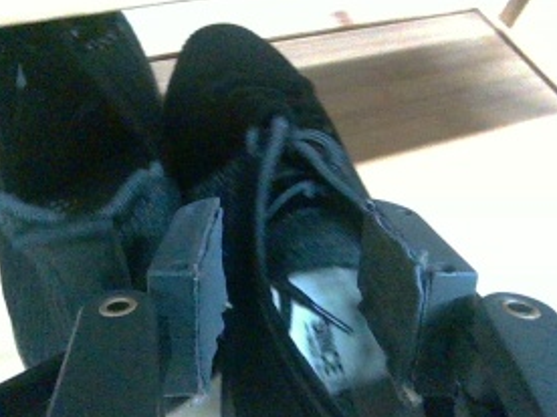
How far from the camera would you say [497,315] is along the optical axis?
0.226 ft

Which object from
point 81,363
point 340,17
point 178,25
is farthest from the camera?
point 340,17

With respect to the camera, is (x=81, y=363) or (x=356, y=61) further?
(x=356, y=61)

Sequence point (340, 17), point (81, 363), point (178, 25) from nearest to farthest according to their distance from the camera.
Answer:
point (81, 363)
point (178, 25)
point (340, 17)

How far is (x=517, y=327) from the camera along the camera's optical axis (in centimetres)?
6.7

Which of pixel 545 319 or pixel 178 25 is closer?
pixel 545 319

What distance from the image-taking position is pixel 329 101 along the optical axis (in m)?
0.319

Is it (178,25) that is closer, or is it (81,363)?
(81,363)

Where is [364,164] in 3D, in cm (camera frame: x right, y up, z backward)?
(5.5, 2.9, -29.1)

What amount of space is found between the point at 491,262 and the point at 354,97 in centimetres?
14.6

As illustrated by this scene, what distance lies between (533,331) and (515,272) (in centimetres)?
22.4

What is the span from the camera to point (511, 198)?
0.960ft

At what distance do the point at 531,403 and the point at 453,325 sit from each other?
0.079 feet

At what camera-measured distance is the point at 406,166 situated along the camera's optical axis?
29.6 centimetres

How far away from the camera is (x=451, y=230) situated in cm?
27.2

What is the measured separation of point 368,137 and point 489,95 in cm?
11.5

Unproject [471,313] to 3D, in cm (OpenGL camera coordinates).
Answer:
(3.3, -1.8, -7.7)

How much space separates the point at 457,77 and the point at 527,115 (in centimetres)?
5.9

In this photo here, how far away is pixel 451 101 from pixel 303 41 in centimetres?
12.2

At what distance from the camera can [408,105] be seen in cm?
32.8

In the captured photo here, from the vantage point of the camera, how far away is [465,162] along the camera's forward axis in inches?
12.01

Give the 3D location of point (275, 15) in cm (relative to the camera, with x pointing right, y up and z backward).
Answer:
(-0.3, 16.0, -36.7)

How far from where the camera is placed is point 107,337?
62mm
